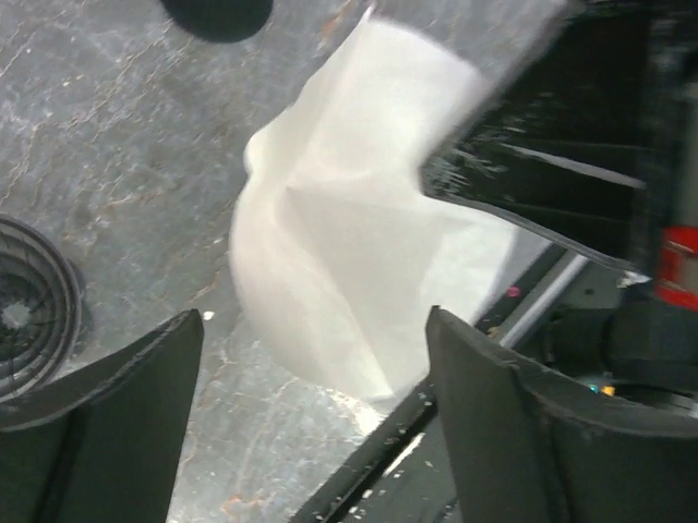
* **sideways move to the white filter at column 356, row 253:** 1.4 cm right
* **TCP approach offset of the white filter at column 356, row 253:** 2.5 cm
